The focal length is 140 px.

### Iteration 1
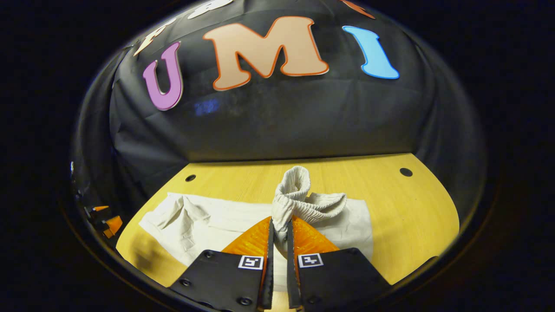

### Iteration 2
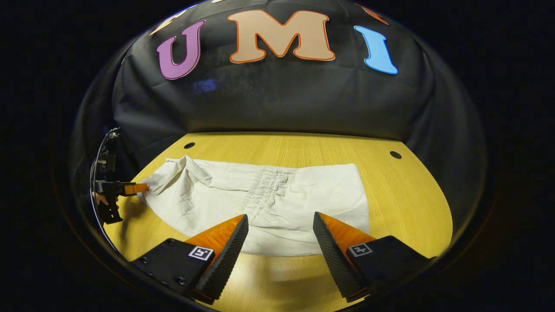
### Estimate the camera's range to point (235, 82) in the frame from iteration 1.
39.3 cm


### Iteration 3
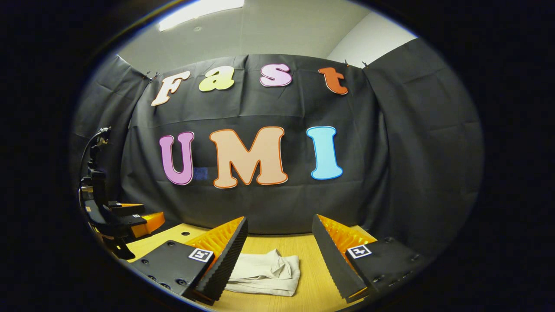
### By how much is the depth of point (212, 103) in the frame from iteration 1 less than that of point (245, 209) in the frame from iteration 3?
19.9 cm

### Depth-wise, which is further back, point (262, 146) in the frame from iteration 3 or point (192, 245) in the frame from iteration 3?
point (262, 146) in the frame from iteration 3

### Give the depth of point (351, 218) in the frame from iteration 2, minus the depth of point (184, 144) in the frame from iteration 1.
-38.4 cm

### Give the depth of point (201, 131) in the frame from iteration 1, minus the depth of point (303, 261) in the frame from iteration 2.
37.2 cm

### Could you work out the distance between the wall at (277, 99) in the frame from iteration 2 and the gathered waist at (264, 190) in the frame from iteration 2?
37.9 cm

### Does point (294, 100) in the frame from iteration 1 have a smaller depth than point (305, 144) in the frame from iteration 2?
yes

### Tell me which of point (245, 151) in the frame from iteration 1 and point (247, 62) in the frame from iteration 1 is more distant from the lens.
point (245, 151) in the frame from iteration 1

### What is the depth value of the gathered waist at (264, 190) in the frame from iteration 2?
26.3 cm

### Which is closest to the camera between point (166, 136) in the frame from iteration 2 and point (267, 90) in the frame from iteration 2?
point (267, 90) in the frame from iteration 2

